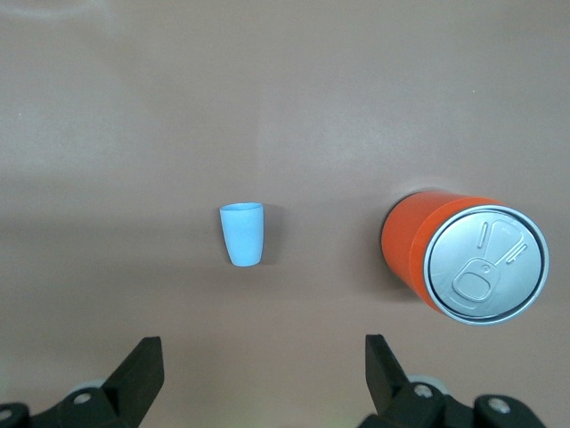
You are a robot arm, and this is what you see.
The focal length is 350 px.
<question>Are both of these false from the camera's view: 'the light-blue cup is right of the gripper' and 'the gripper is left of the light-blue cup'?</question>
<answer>yes</answer>
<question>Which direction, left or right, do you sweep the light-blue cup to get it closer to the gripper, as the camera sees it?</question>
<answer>right</answer>
